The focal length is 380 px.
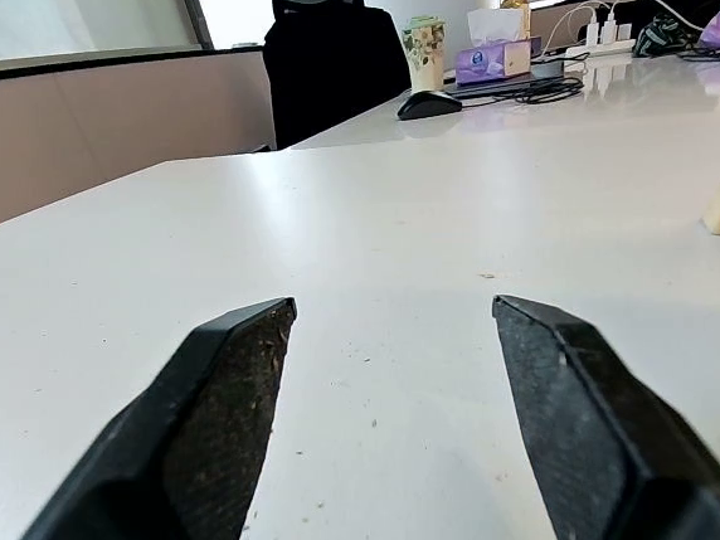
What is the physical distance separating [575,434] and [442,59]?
86.2 cm

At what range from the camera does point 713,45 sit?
2.415 feet

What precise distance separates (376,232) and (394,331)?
105 mm

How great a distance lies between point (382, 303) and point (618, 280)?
0.100 meters

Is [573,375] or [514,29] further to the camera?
[514,29]

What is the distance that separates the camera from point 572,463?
0.059 m

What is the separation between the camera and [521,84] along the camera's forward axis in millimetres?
652

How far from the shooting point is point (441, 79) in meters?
0.790

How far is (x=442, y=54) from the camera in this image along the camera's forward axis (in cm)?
77.9

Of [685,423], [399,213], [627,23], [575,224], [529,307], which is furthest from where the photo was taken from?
[627,23]

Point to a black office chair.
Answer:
[334,50]

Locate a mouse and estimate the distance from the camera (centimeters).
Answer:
[428, 105], 60.2 centimeters

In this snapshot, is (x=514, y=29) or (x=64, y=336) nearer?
(x=64, y=336)

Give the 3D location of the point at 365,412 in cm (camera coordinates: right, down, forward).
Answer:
(0.2, 4.6, 12.2)

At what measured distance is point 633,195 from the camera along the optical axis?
218 mm

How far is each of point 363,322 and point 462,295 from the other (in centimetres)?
4.6

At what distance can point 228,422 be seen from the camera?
0.066 meters

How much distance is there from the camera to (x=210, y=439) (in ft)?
0.199

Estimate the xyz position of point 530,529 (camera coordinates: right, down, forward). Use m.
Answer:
(0.037, 0.056, 0.079)
